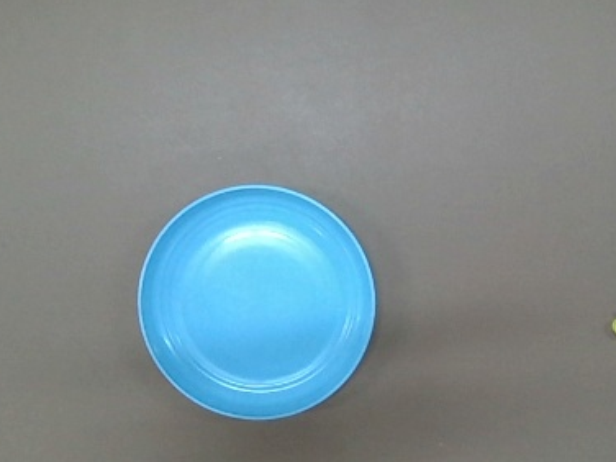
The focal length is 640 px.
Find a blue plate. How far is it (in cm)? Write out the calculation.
Position in the image: (256, 289)
Endpoints: (140, 302), (374, 302)
Span in pixels = 374 - 140 = 234 px
True span: about 19.6 cm
Distance from the camera = focal length * true span / span in pixels = 640 * 19.6 / 234 = 53.6 cm
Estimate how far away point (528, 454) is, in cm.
56.5
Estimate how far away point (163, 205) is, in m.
0.55
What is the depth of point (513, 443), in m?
0.56
